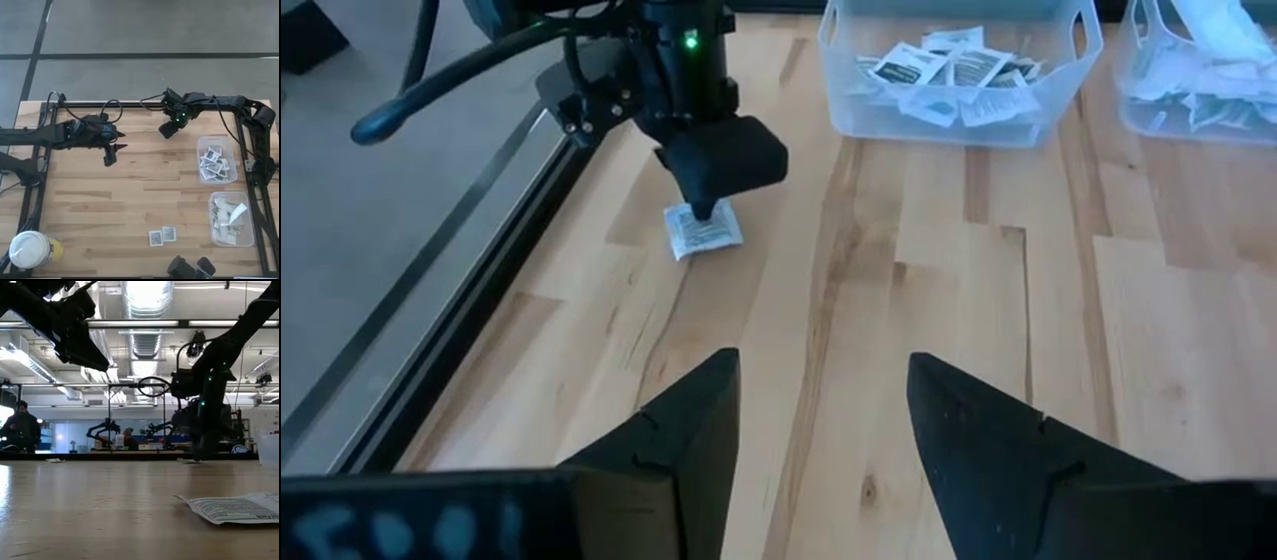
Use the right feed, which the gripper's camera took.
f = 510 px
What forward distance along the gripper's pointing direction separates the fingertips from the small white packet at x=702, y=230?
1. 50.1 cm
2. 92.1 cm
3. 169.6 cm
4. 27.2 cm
4.
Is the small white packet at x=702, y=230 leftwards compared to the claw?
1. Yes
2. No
1.
